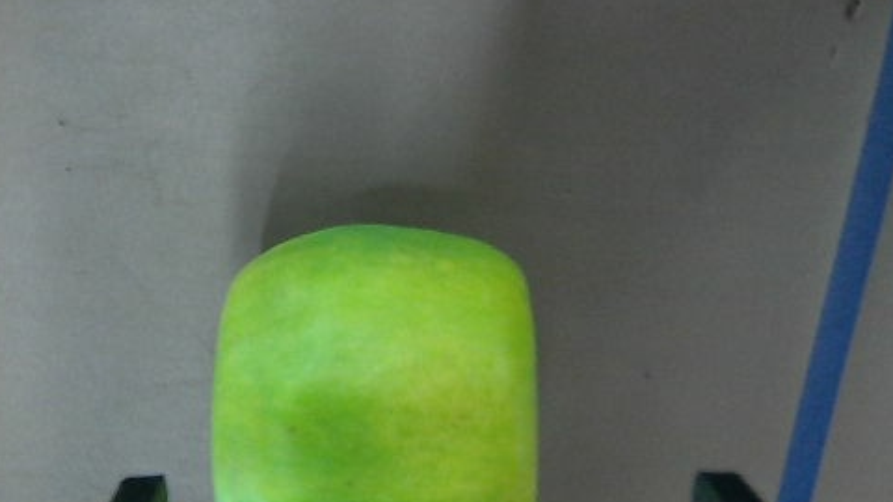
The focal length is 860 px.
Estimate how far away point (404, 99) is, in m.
0.214
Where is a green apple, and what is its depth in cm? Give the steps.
Position in the image: (373, 437)
Endpoints: (213, 409), (536, 409)
Apparent size = 536 − 213 = 323 px
Real size ≈ 6.4 cm
Distance = focal length × real size ÷ apparent size = 860 × 6.4 ÷ 323 = 17.0 cm
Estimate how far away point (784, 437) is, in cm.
23.7
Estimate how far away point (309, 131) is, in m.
0.216
